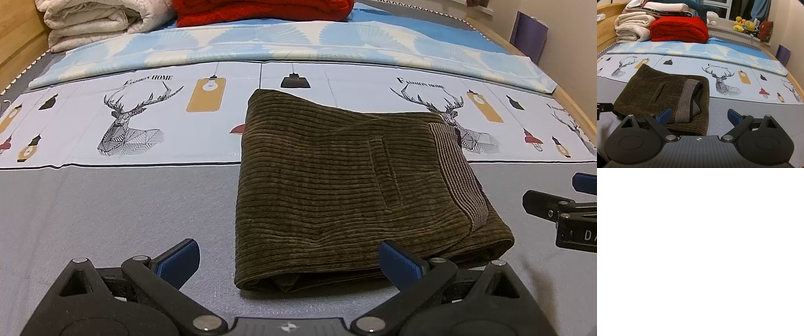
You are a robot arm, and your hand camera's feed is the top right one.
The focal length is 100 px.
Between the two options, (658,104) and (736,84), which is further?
(736,84)

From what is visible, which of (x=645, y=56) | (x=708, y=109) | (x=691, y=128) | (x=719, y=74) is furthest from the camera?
(x=645, y=56)

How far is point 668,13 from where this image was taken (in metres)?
0.723

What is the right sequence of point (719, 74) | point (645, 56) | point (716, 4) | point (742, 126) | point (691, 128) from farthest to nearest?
point (716, 4)
point (645, 56)
point (719, 74)
point (691, 128)
point (742, 126)

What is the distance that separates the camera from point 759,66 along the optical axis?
641 mm

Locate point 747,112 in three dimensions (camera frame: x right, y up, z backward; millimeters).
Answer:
(190, -101, -335)

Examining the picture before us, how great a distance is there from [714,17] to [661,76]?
126.4 centimetres

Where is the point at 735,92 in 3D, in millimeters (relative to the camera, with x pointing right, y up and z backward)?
(166, -25, -416)

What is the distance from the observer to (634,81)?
303 mm

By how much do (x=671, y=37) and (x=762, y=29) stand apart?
1.302 meters

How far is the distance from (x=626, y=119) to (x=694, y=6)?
1.107 metres

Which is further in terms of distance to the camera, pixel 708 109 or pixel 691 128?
pixel 708 109

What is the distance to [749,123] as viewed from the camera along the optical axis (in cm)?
7.1

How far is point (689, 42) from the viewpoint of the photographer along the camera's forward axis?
84.7 centimetres

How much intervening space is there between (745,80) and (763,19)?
177.6 cm

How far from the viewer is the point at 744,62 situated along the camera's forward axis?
0.660 meters

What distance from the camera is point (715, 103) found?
0.356 m

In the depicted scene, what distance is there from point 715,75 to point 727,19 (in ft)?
6.359

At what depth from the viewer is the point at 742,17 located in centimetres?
154.8

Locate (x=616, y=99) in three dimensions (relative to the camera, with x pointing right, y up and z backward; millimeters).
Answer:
(-279, -45, -239)

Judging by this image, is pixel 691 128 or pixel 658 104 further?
pixel 658 104

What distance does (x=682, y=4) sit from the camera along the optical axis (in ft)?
2.191

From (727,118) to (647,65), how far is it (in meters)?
0.373
